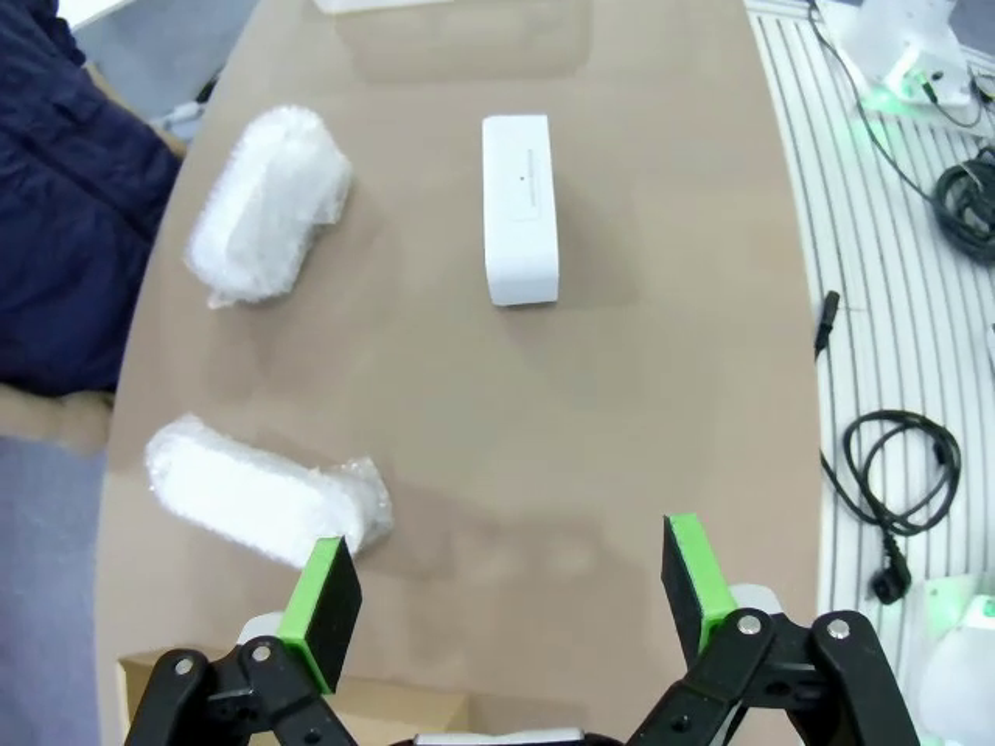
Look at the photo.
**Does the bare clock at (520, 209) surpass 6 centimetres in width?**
no

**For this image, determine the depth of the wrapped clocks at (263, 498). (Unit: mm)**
about 321 millimetres

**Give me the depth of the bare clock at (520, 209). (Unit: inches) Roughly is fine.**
about 14 inches

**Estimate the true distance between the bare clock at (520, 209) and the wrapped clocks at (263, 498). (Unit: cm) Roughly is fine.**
about 25 centimetres

